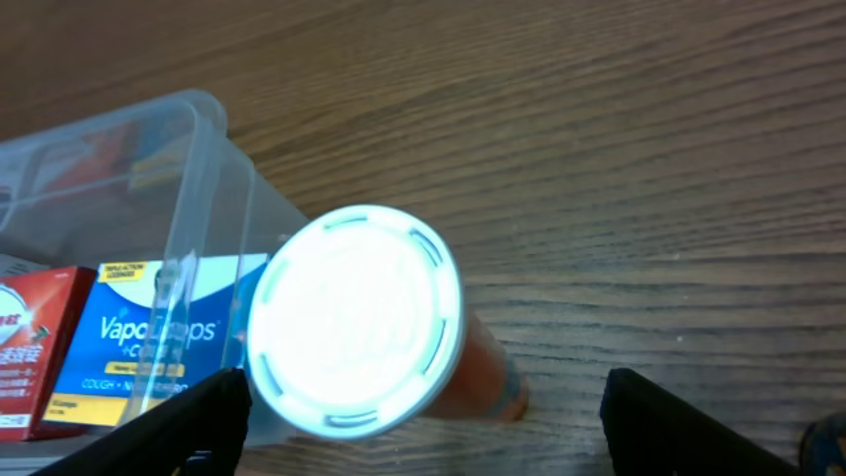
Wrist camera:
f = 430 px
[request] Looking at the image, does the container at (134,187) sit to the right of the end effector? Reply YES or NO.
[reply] NO
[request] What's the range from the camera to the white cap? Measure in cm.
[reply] 6.1 cm
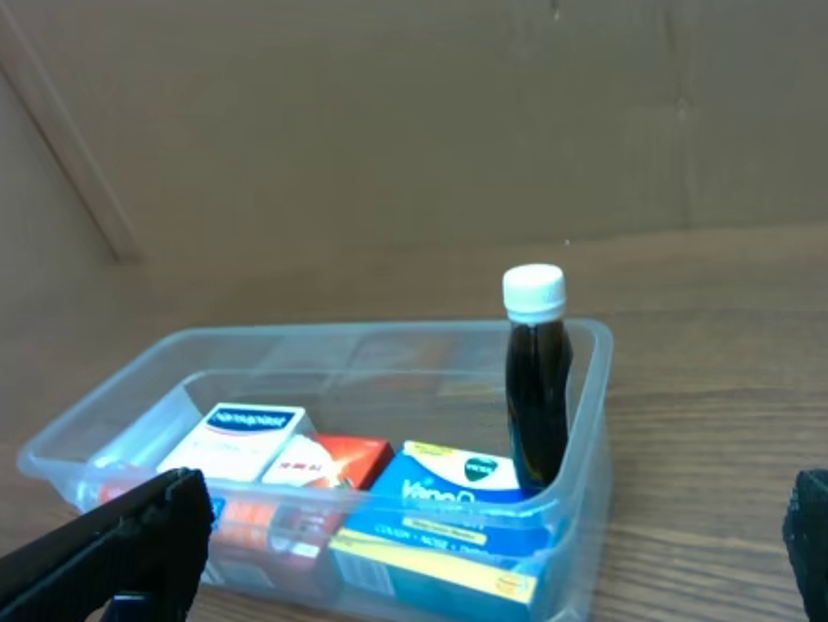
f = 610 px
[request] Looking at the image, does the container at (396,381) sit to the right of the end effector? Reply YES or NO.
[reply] NO
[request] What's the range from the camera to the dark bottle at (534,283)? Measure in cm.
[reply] 28.9 cm
